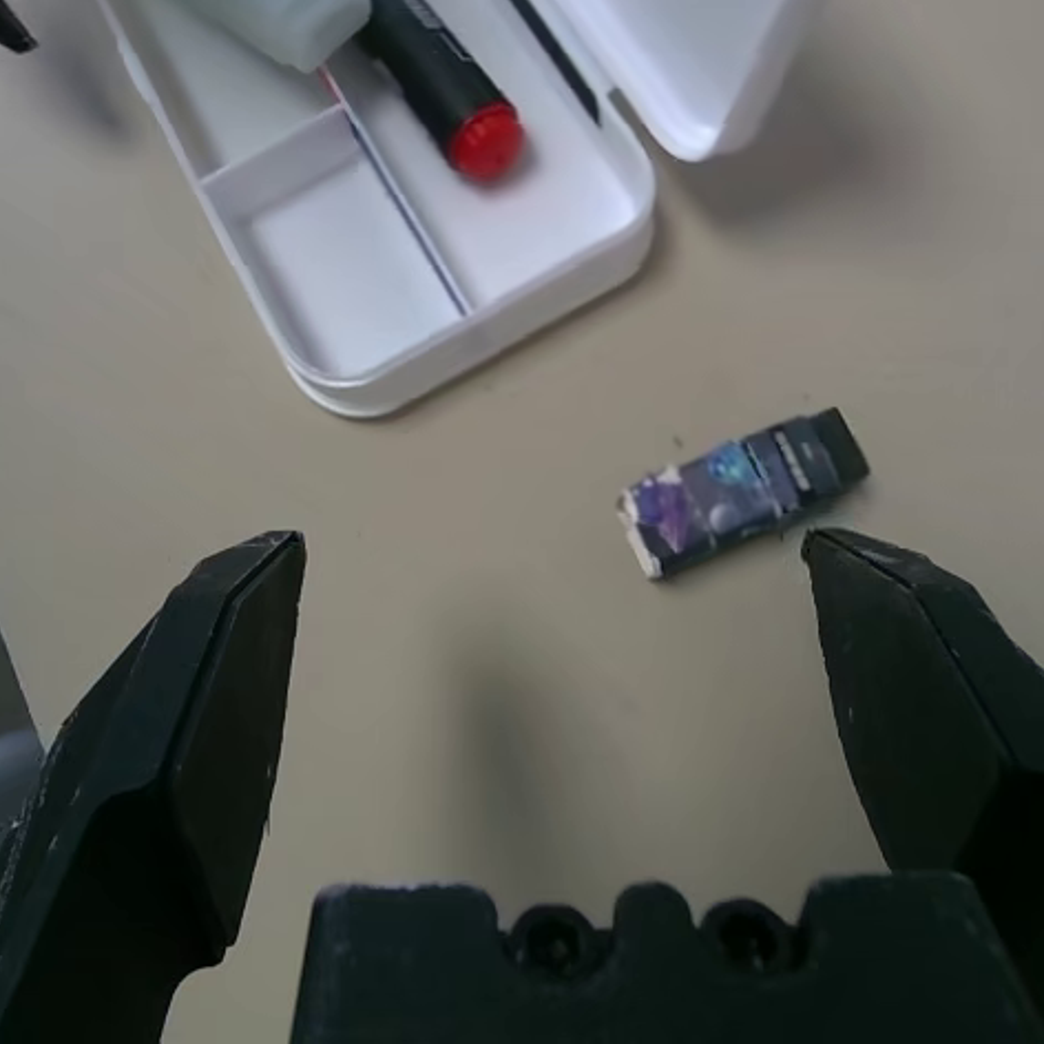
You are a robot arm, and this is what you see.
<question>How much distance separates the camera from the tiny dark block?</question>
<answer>15.9 cm</answer>
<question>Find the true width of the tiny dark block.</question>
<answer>1.8 cm</answer>
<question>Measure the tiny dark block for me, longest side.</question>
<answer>4.5 cm</answer>
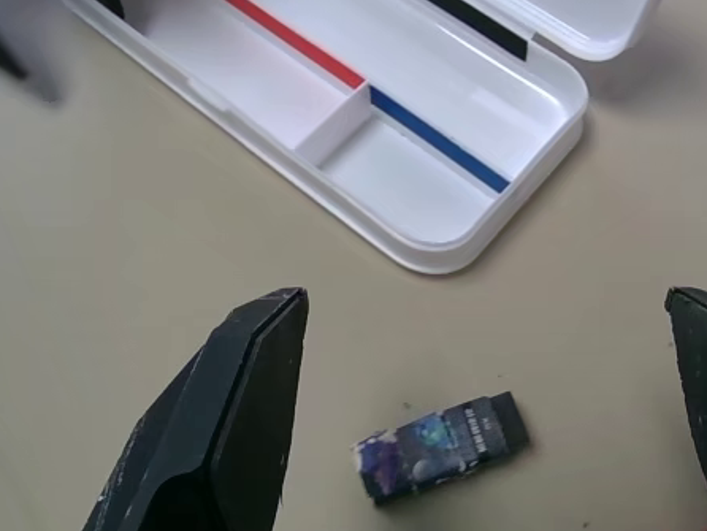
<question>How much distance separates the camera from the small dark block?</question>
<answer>16.0 cm</answer>
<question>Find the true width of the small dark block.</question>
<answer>1.7 cm</answer>
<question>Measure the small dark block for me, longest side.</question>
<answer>4.4 cm</answer>
